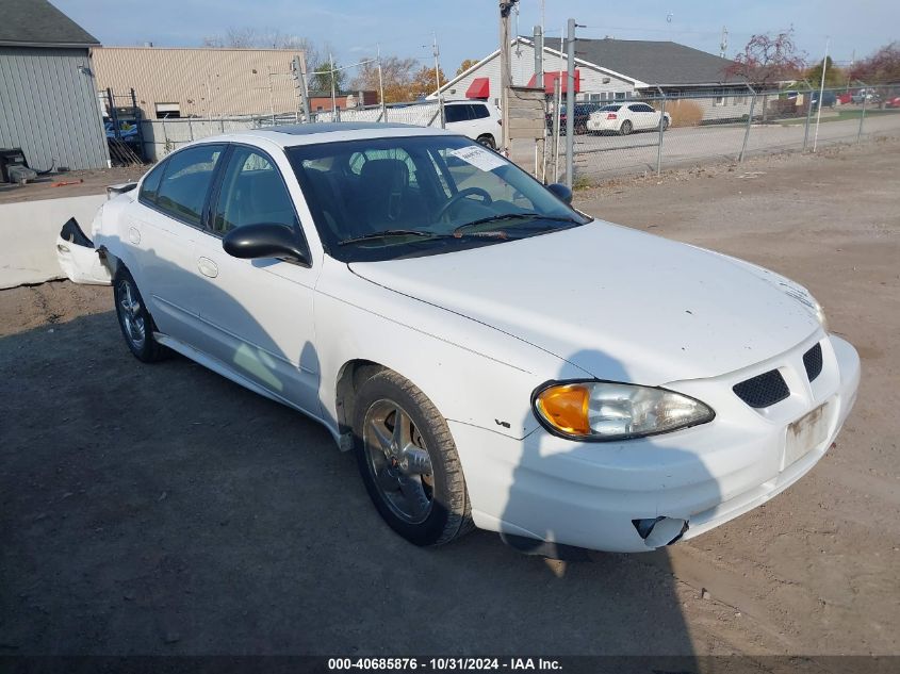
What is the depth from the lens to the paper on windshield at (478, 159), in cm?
446.9
